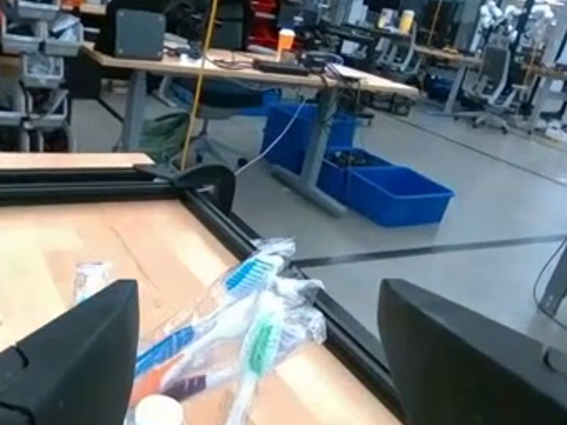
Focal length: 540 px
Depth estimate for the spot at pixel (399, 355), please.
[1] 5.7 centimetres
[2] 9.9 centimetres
2
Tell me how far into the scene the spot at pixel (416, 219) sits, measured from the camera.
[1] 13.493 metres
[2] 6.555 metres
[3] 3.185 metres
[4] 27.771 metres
3
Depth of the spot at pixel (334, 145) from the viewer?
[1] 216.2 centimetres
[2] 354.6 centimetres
2
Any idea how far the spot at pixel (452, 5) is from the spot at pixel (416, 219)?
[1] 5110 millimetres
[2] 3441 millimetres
2
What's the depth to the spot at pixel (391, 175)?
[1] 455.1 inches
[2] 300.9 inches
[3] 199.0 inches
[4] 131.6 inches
4
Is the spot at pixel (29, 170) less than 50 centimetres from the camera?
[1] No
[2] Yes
1
